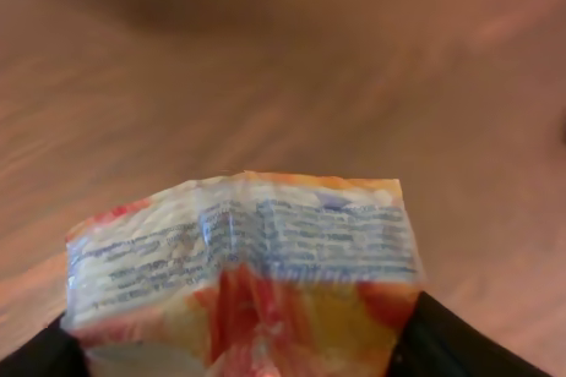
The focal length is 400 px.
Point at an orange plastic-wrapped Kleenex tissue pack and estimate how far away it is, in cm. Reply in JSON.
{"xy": [245, 274], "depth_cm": 6.8}
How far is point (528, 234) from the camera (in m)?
0.32
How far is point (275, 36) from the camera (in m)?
0.27
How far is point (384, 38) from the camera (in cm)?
28.5
